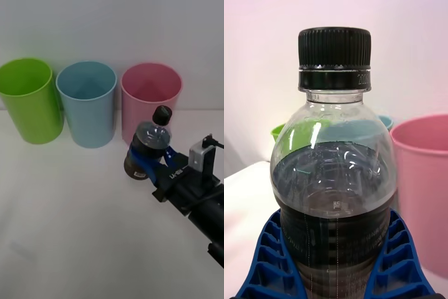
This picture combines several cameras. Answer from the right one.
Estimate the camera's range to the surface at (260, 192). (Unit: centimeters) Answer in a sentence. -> The range from the camera to the surface at (260, 192) is 67.2 cm.
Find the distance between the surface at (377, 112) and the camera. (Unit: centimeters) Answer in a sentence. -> In this image, the depth of the surface at (377, 112) is roughly 44.1 cm.
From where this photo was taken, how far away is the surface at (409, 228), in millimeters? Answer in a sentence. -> The camera is separated from the surface at (409, 228) by 296 mm.
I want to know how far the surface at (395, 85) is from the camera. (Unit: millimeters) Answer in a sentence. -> In camera coordinates, the surface at (395, 85) has a depth of 390 mm.
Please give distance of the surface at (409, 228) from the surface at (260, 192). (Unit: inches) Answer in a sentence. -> In the real scene, the surface at (409, 228) and the surface at (260, 192) are separated by 21.4 in, point to point.
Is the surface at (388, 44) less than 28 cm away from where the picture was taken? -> No.
